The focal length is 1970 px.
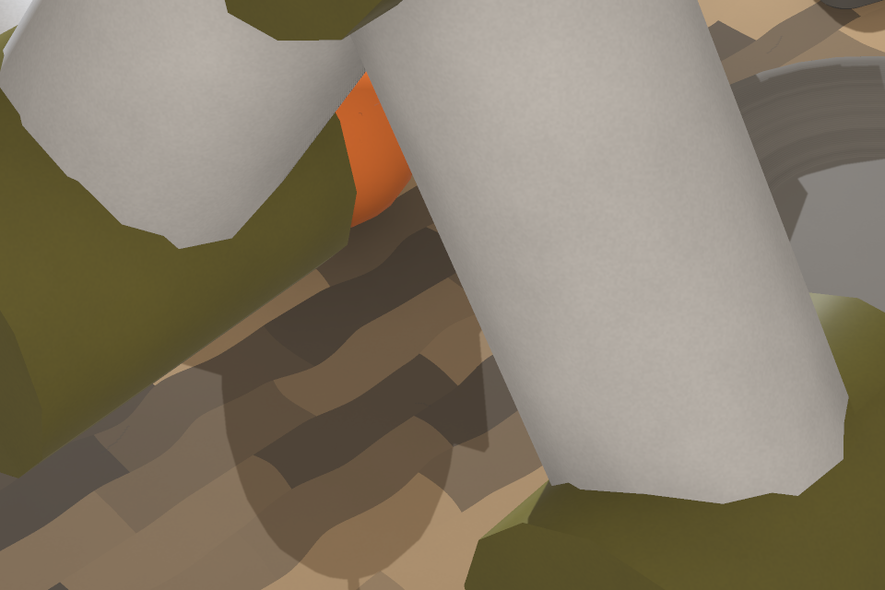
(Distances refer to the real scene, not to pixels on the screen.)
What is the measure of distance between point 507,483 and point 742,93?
0.570 feet

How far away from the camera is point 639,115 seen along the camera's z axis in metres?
0.34

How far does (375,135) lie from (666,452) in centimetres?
24.7

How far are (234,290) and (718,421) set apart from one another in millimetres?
110

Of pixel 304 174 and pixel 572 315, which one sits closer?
pixel 572 315

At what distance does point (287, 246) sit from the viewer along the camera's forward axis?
1.370ft

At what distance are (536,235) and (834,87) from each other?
0.33 metres

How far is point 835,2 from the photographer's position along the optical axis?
70.8 cm

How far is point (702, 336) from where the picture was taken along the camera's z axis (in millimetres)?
357

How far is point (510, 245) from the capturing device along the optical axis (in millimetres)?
354

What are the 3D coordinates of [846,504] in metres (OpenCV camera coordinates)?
(0.077, 0.040, 0.372)

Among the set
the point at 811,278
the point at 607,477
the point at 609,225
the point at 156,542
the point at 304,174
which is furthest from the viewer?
the point at 811,278

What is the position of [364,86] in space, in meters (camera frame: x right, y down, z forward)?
(-0.023, -0.063, 0.592)

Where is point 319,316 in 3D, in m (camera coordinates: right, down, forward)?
(-0.037, 0.007, 0.596)

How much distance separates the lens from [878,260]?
60.4 centimetres

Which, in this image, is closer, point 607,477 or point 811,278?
point 607,477

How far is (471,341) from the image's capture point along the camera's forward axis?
58.7 cm

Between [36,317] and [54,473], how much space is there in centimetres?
18.6

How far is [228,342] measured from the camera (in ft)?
1.93

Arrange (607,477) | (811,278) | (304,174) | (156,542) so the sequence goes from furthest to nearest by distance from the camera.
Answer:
(811,278) → (156,542) → (304,174) → (607,477)

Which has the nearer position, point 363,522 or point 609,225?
point 609,225

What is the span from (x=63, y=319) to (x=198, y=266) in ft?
0.11

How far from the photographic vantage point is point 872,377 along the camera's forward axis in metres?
0.39
